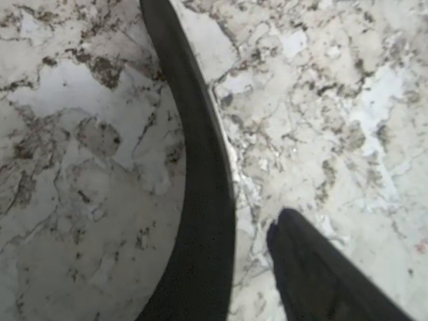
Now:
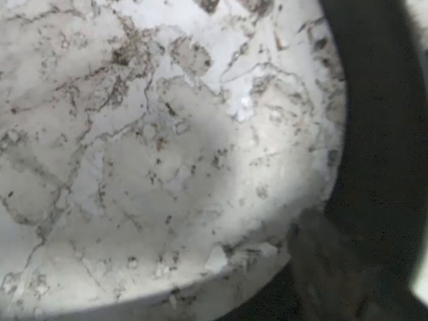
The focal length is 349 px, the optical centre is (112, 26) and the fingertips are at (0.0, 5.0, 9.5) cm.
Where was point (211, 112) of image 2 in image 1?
[127, 192]
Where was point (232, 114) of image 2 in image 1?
[150, 189]
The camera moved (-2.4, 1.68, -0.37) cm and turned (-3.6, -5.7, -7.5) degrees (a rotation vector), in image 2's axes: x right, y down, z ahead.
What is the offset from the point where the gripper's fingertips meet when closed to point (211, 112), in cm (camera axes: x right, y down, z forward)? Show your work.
In image 1: (127, 192)
Lens distortion: small
Without the rotation = (127, 192) rotated by (3.6, 5.7, 7.5) degrees = (141, 170)
Parallax in x = 141 - 211 = -70 px
Pixels from centre = 141 - 112 = 29 px
Depth = (focal length * move right - pixels from centre * move ahead) / parallax = (349 * (-2.4) - 29 * (-0.37)) / (-70) = (-837.6 - (-10.73)) / (-70) = -826.87 / (-70) = 11.8 cm
Right of the camera: about 3.3 cm
Down from the camera: about 2.7 cm
From the fingertips = (right, down, depth) - fingertips = (3.3, 2.7, 11.8) - (0.0, 5.0, 9.5) = (3.3, -2.3, 2.3) cm
Would closing now pinch that exact spot? no
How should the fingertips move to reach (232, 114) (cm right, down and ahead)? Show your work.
In image 1: (150, 189)
Lens distortion: small
Without the rotation = (150, 189) rotated by (3.6, 5.7, 7.5) degrees = (164, 171)
Parallax in x = 164 - 232 = -68 px
Pixels from centre = 164 - 112 = 52 px
Depth = (focal length * move right - pixels from centre * move ahead) / parallax = (349 * (-2.4) - 52 * (-0.37)) / (-68) = (-837.6 - (-19.24)) / (-68) = -818.36 / (-68) = 12.0 cm
Right of the camera: about 4.1 cm
Down from the camera: about 2.8 cm
From the fingertips = (right, down, depth) - fingertips = (4.1, 2.8, 12.0) - (0.0, 5.0, 9.5) = (4.1, -2.2, 2.5) cm
Would closing now pinch that exact spot? no
